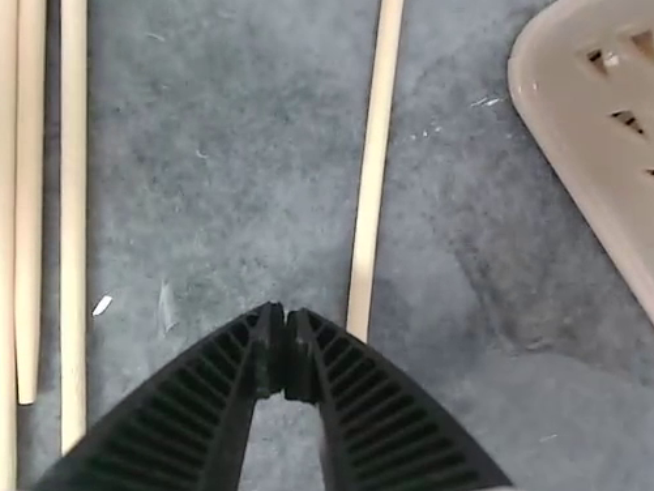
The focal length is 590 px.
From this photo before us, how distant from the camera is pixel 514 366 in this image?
17.2cm

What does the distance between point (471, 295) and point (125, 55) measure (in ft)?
0.370

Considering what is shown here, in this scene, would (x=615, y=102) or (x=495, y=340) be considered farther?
(x=495, y=340)

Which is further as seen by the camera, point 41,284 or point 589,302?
point 589,302

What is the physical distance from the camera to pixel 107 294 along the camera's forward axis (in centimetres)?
15.2

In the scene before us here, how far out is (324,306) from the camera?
16.2 centimetres

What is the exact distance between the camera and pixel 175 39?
0.149 m

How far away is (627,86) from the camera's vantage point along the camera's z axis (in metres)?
0.124

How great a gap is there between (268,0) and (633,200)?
107 millimetres

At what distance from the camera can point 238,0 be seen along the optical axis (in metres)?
0.151

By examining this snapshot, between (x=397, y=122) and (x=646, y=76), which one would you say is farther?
(x=397, y=122)

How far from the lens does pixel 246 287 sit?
15.8cm

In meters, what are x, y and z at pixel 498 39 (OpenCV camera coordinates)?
(0.048, -0.057, 0.162)

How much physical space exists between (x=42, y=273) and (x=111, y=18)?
66 mm

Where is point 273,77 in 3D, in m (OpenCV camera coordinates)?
(-0.014, -0.044, 0.154)

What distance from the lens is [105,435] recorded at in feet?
0.296

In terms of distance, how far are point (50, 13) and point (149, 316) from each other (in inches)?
3.12
